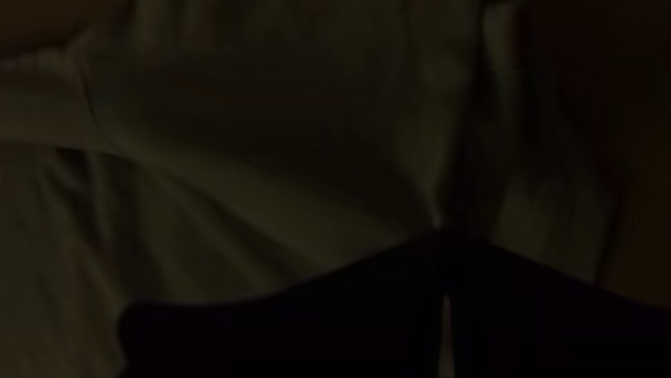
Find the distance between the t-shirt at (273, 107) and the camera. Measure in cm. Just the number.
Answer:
16.3
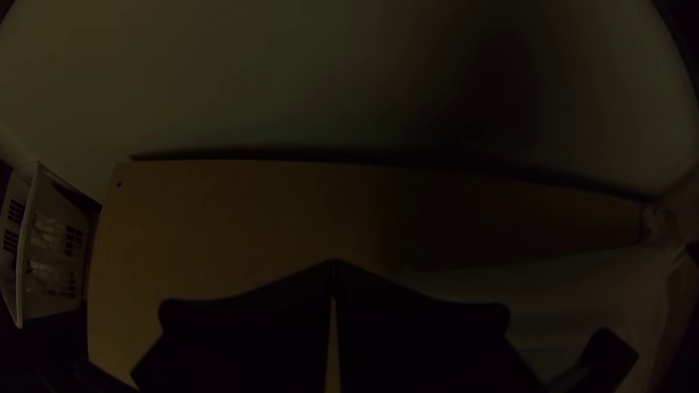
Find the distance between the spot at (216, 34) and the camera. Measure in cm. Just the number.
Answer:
11.0
